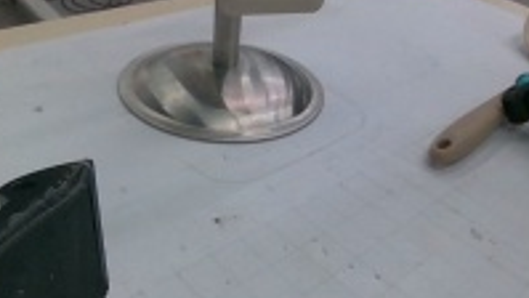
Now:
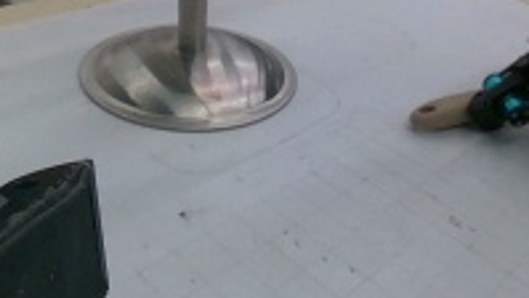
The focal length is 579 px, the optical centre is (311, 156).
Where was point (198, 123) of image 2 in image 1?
[229, 135]
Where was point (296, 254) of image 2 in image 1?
[324, 260]
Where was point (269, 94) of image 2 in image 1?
[298, 109]
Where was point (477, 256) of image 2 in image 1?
[497, 267]
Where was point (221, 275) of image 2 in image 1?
[254, 278]
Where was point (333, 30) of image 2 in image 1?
[358, 49]
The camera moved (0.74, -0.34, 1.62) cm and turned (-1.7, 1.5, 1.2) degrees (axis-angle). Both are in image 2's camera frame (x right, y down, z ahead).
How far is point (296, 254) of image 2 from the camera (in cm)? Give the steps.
Same point in image 1: (324, 260)
Lens distortion: small
Without the rotation = (324, 260) rotated by (1.7, -1.5, -1.2) degrees = (311, 242)
Shift in x = 311 − 296 = 15 px
Pixels from centre = 311 − 311 = 0 px
Depth = (focal length × move right − pixels from centre × move ahead) / shift = (579 × 0.74 − 0 × 1.62) / 15 = (428.46 − 0) / 15 = 428.46 / 15 = 28.6 cm
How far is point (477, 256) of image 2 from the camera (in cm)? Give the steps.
Same point in image 1: (497, 267)
Lens distortion: small
Without the rotation = (497, 267) rotated by (1.7, -1.5, -1.2) degrees = (482, 245)
Shift in y = 245 − 256 = -11 px
Pixels from centre = 245 − 156 = 89 px
Depth = (focal length × move down − pixels from centre × move ahead) / shift = (579 × (-0.34) − 89 × 1.62) / (-11) = (-196.86 − 144.18) / (-11) = -341.04 / (-11) = 31.0 cm
